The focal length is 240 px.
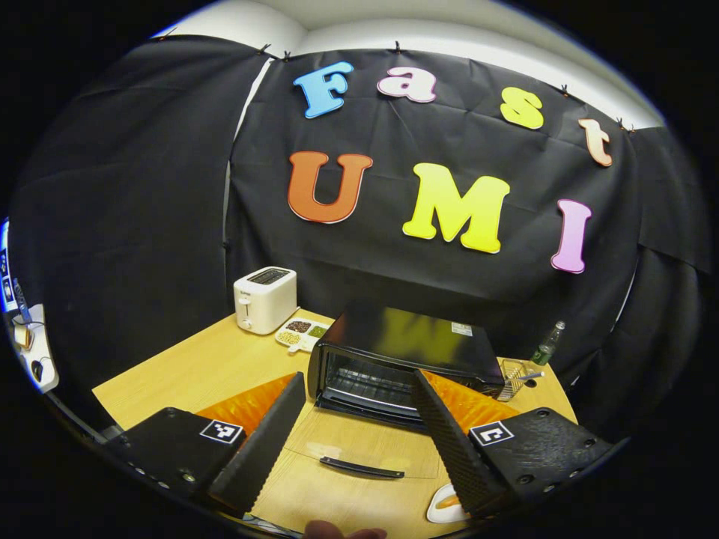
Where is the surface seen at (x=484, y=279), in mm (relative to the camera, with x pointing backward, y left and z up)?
(-696, -403, -34)

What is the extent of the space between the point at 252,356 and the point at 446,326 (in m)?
0.448

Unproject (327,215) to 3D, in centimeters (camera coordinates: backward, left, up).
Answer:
(-77.8, 10.7, 20.6)

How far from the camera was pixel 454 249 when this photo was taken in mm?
706

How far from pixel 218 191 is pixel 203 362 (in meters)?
0.665

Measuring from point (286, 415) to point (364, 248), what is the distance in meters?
0.696

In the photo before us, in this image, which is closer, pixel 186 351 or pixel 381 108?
pixel 186 351

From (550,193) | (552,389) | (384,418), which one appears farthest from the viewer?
(550,193)

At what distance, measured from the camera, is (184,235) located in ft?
2.177

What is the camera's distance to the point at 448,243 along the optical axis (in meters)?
0.708

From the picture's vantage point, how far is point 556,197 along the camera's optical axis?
0.584 meters

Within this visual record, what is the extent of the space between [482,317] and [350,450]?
2.055 feet

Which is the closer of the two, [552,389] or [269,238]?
[552,389]

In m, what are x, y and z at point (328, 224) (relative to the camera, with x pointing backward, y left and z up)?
(-0.785, 0.104, 0.170)

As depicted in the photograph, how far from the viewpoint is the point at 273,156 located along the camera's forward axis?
29.66 inches

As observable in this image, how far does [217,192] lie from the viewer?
2.394ft

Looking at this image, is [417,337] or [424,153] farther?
[424,153]

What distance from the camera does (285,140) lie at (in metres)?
0.740

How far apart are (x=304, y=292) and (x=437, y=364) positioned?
24.63 inches

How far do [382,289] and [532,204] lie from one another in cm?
61.6

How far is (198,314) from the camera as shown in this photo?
78.5 cm

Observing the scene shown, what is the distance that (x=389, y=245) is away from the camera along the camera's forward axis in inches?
29.65

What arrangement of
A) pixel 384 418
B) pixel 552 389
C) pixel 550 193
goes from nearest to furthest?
pixel 384 418
pixel 552 389
pixel 550 193
